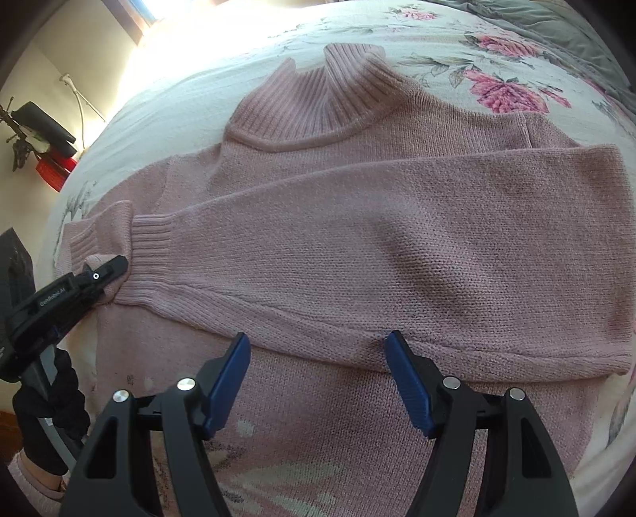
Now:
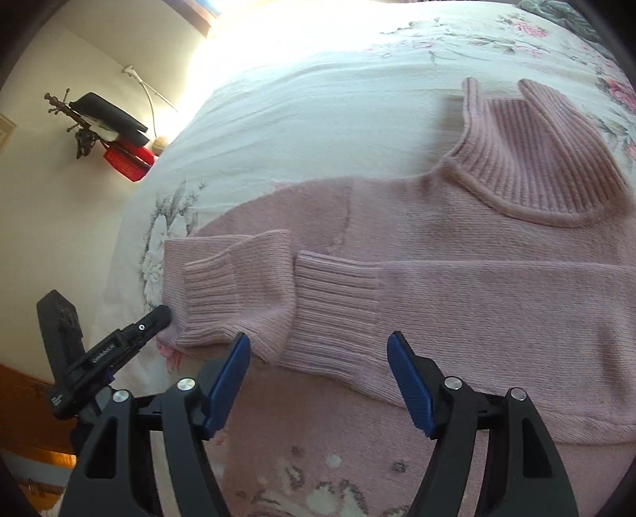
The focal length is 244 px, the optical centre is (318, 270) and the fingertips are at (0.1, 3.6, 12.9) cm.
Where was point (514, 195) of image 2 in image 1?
[281, 134]
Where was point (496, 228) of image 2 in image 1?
[260, 164]
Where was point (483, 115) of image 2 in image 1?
[274, 83]
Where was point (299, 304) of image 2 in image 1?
[132, 254]
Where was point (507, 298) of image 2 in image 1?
[257, 214]
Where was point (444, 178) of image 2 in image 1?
[225, 138]
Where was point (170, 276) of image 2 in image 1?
[63, 251]
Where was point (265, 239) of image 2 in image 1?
[113, 208]
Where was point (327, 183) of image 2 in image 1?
[158, 164]
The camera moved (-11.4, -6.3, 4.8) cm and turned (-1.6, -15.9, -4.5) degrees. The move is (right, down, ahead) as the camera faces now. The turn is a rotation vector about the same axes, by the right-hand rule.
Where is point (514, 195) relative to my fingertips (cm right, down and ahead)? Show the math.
In image 1: (281, 134)
Lens distortion: too large to triangulate
Depth ≈ 12.8 cm
Right of the camera ≈ 14.2 cm
Down from the camera ≈ -5.4 cm
Offset = (right, down, depth) - fingertips = (14.2, -5.4, 12.8) - (0.1, 3.6, 12.9) = (14.1, -9.0, -0.1) cm
If I closed now, would that point be between the fingertips? no
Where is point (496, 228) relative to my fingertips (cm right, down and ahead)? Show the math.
In image 1: (260, 164)
Lens distortion: too large to triangulate
Depth ≈ 13.8 cm
Right of the camera ≈ 12.7 cm
Down from the camera ≈ -3.0 cm
Offset = (right, down, depth) - fingertips = (12.7, -3.0, 13.8) - (0.1, 3.6, 12.9) = (12.6, -6.6, 0.9) cm
If I closed now, would that point be between the fingertips? no
